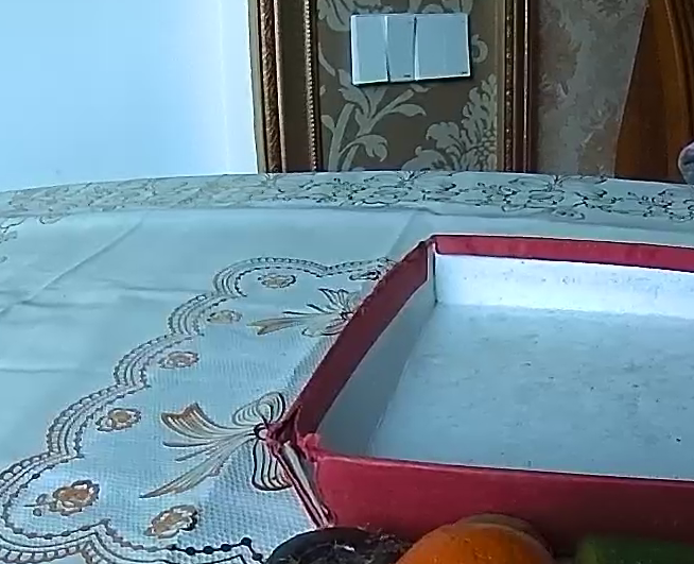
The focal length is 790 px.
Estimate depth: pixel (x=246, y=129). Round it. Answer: 96 cm
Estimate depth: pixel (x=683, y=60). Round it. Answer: 116 cm
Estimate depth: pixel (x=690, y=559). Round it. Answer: 17 cm
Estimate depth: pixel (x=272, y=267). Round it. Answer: 47 cm
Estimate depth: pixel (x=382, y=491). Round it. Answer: 21 cm
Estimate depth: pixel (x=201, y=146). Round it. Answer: 96 cm
